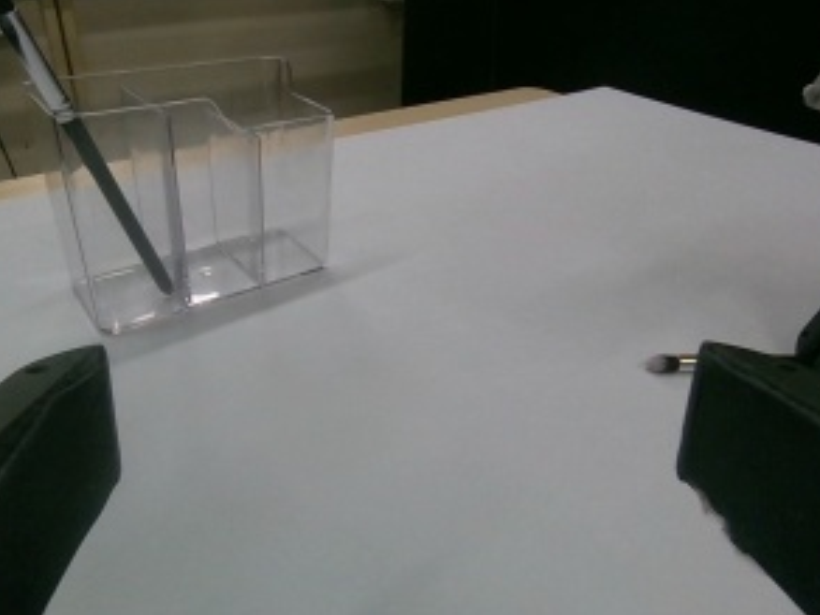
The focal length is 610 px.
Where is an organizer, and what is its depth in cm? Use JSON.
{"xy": [212, 139], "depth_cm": 26.0}
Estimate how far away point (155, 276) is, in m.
0.277
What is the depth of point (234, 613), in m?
0.177
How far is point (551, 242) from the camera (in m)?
0.377
